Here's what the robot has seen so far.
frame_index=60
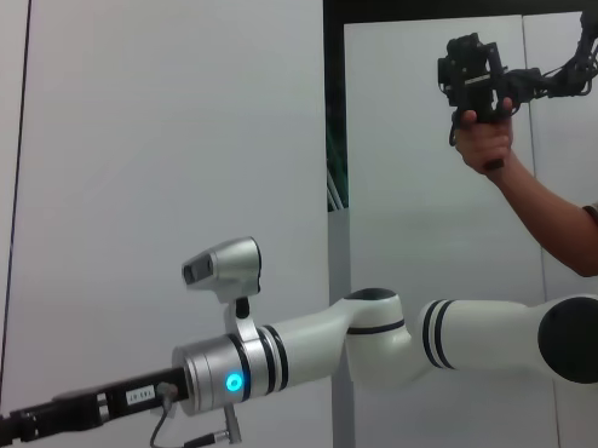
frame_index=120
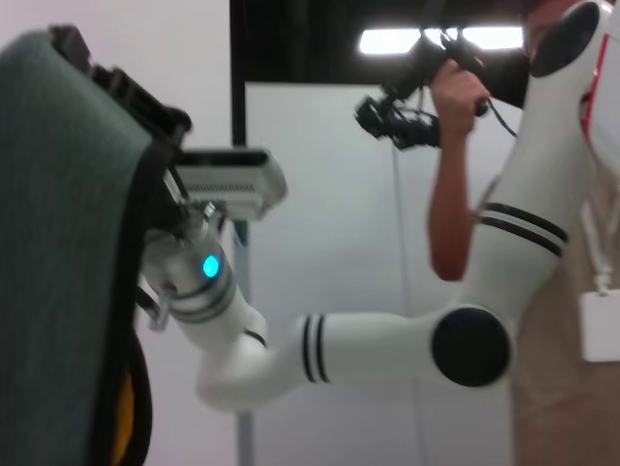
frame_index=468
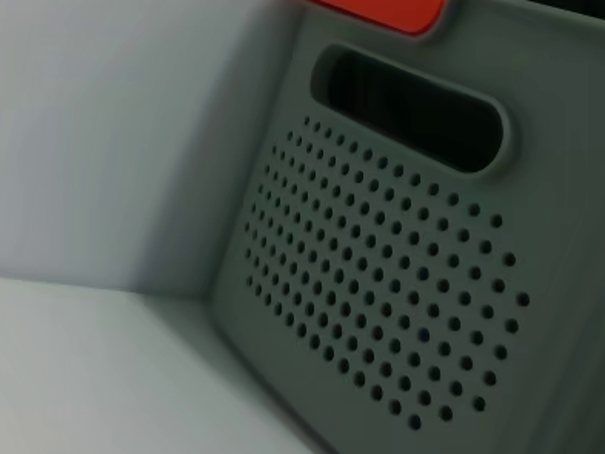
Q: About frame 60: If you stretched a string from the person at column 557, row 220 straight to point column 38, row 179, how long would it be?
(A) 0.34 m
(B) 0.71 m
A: B
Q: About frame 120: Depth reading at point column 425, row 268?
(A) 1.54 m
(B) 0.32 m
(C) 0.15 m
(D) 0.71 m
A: A
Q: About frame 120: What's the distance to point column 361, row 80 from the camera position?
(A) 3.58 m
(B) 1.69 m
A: A
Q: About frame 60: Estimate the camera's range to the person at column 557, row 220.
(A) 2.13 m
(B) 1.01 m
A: B
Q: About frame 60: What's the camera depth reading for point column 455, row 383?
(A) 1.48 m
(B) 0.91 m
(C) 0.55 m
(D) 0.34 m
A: A
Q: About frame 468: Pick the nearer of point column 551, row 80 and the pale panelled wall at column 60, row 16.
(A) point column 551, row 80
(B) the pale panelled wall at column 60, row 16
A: A
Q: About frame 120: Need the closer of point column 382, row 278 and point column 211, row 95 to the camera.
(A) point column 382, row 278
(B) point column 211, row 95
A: B
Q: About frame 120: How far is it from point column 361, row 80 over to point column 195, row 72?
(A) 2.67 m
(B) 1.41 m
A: A
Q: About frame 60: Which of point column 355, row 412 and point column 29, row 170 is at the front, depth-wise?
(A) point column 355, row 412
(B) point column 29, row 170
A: B
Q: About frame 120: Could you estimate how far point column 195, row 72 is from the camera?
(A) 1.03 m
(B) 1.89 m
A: A
